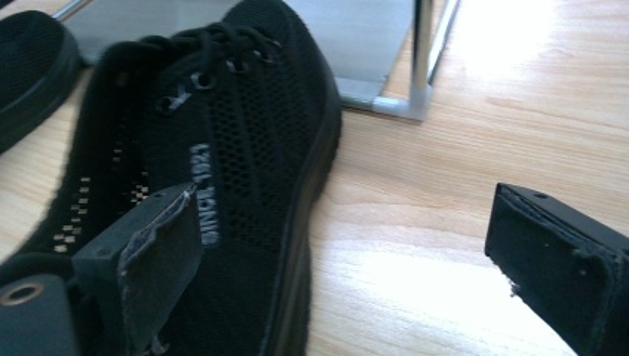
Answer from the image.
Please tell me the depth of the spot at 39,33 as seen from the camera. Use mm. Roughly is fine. 304 millimeters.
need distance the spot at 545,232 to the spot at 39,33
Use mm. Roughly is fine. 417 millimeters.
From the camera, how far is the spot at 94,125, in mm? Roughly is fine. 158 millimeters.
